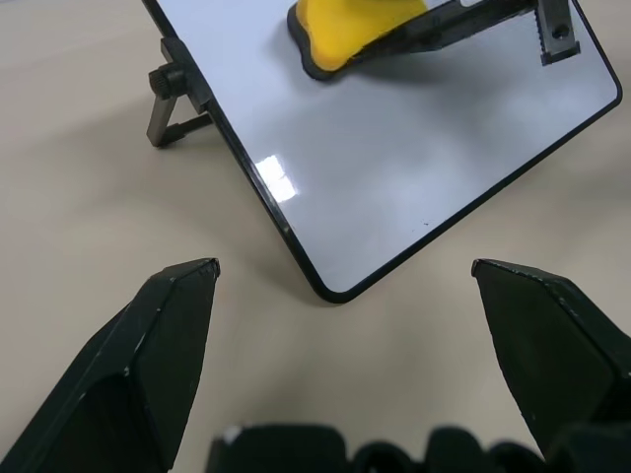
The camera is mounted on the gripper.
Which would the camera see as farther away: pixel 432,220 or pixel 547,294?
A. pixel 432,220 B. pixel 547,294
Answer: A. pixel 432,220
Please tell me the depth of pixel 330,259 as seen from the camera.
A. 27.0 cm B. 17.3 cm
Answer: B. 17.3 cm
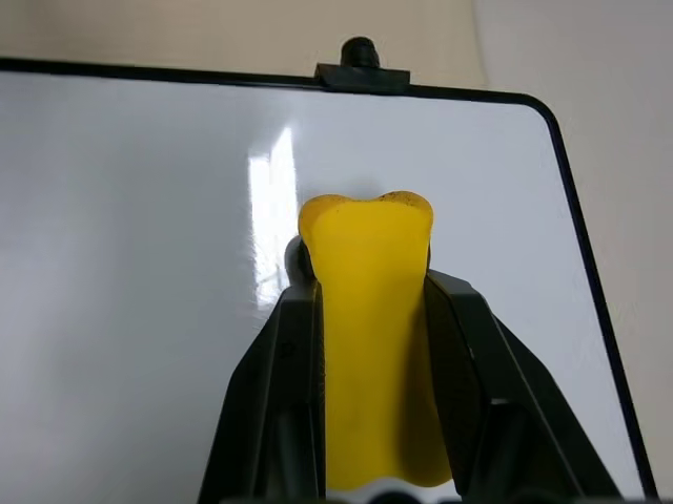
Please tell me the depth of pixel 357,263 as seen from the camera.
A. 17.0 cm B. 30.5 cm C. 9.4 cm
Answer: C. 9.4 cm
